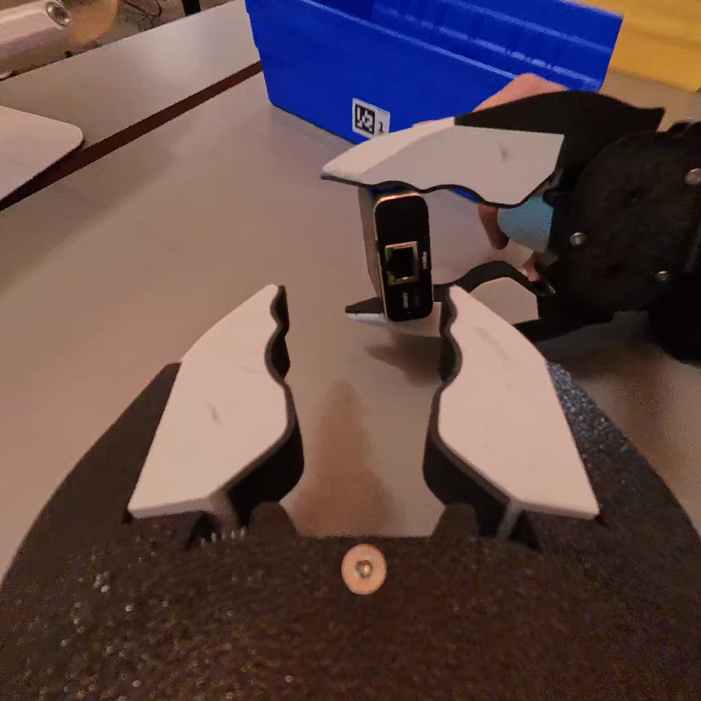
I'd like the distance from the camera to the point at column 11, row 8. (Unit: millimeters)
204mm.
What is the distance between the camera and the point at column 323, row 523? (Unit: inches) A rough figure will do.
7in.
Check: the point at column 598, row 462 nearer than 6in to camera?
Yes.
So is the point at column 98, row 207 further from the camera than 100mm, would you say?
Yes.
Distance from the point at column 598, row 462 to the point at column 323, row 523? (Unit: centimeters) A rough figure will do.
14cm.
